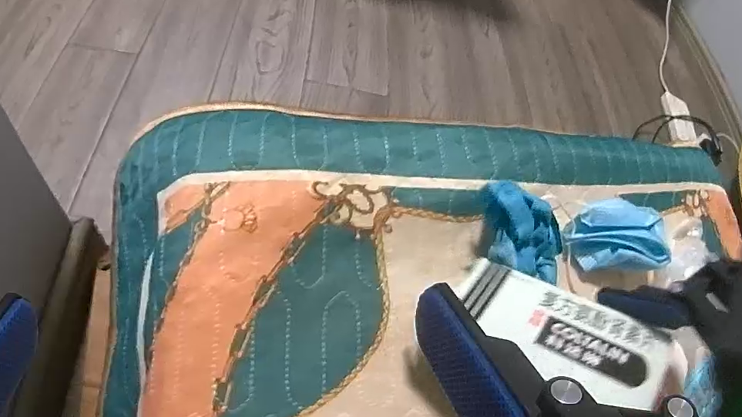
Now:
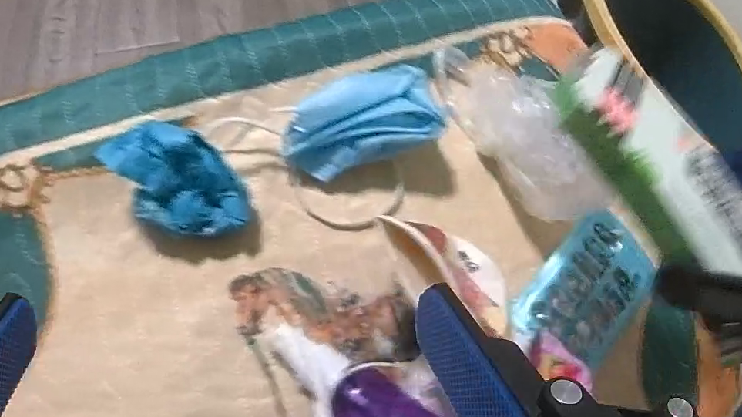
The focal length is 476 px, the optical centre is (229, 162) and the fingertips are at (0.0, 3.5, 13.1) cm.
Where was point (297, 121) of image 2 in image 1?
[587, 217]
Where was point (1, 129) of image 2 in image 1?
[347, 146]
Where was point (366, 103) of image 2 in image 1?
[628, 223]
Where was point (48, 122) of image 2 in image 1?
[396, 156]
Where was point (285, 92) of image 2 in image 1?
[569, 193]
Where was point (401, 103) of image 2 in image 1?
[647, 233]
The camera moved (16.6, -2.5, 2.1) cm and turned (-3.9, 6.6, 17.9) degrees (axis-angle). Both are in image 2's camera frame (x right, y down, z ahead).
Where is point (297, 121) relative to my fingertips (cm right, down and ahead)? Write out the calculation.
In image 1: (587, 217)
Lens distortion: too large to triangulate
Depth by eye ≈ 24.0 cm
Right of the camera = (x − centre x) × depth ÷ focal length = (297 − 229) × 24.0 ÷ 476 = 3.4 cm
Down from the camera = (y − centre y) × depth ÷ focal length = (121 − 162) × 24.0 ÷ 476 = -2.1 cm
From the fingertips = (right, down, depth) − fingertips = (3.4, -2.1, 24.0) − (0.0, 3.5, 13.1) = (3.4, -5.6, 10.9) cm
Is that point where the fingertips would close? no
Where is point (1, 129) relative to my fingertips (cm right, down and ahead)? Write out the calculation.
In image 1: (347, 146)
Lens distortion: too large to triangulate
Depth by eye ≈ 26.2 cm
Right of the camera ≈ -13.7 cm
Down from the camera ≈ -1.9 cm
From the fingertips = (right, down, depth) − fingertips = (-13.7, -1.9, 26.2) − (0.0, 3.5, 13.1) = (-13.7, -5.4, 13.1) cm
Is that point where the fingertips would close? no
